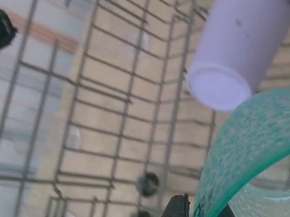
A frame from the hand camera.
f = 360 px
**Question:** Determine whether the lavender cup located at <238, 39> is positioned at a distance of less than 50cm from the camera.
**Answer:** yes

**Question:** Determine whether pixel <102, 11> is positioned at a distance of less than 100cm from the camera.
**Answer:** yes

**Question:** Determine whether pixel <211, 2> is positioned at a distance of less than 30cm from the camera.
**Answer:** no

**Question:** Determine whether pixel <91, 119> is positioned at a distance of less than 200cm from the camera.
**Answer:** yes

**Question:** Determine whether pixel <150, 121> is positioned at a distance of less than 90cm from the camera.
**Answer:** yes

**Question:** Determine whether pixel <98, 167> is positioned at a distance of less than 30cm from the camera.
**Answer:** no

